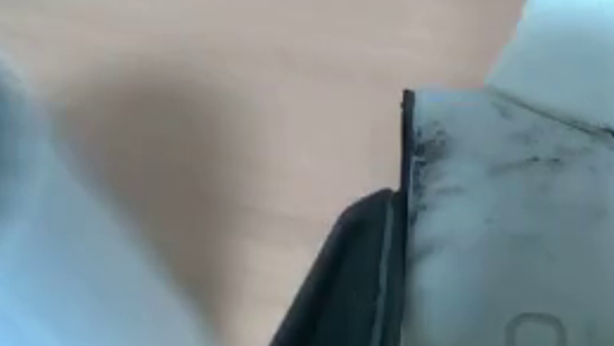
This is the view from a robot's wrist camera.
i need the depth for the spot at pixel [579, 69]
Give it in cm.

roughly 12.5 centimeters

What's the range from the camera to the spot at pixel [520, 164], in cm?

roughly 12.2 centimeters

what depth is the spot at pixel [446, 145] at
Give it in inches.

roughly 4.9 inches

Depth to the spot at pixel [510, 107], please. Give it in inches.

roughly 4.9 inches

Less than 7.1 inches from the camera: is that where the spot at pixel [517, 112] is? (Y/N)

Y

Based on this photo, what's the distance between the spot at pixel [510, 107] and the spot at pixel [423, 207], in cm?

roughly 2.2 centimeters

